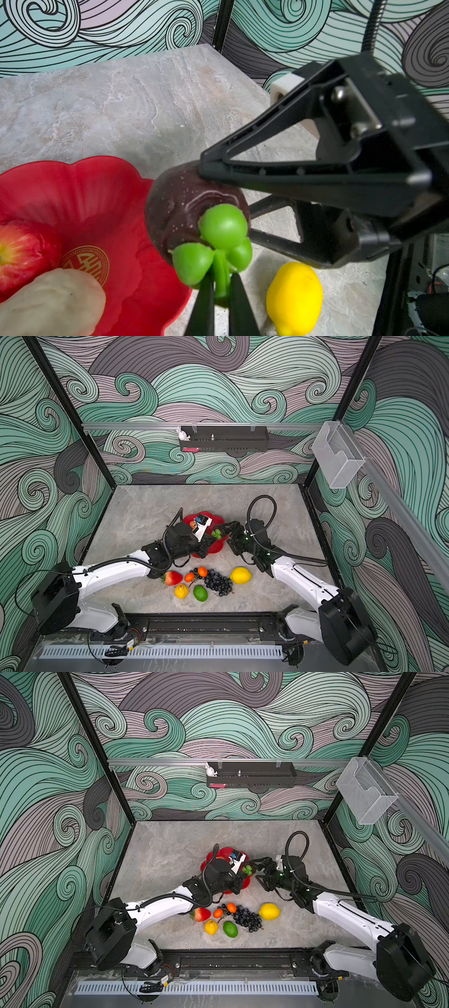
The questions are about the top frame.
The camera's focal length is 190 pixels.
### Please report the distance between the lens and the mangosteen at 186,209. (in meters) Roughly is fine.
approx. 0.09 m

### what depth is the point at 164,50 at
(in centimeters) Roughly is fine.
approx. 54 cm

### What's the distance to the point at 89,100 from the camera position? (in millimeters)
approx. 366 mm

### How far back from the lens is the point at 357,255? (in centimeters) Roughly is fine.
approx. 10 cm

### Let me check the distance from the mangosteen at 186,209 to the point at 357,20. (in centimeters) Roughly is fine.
approx. 59 cm

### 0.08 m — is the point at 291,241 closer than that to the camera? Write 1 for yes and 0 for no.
0

